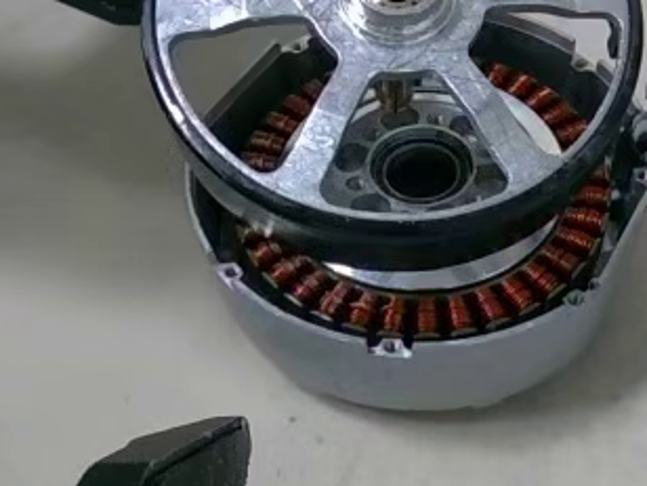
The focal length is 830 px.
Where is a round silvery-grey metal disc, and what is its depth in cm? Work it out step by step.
Location: (408, 30)
Edge pixels: (148, 53), (639, 53)
Span in the image = 639 - 148 = 491 px
Physical span ≈ 7.9 cm
Depth = focal length × physical span / span in the image = 830 × 7.9 / 491 = 13.4 cm
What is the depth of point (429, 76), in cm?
13.3
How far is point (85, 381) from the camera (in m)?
0.170
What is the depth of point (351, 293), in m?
0.153
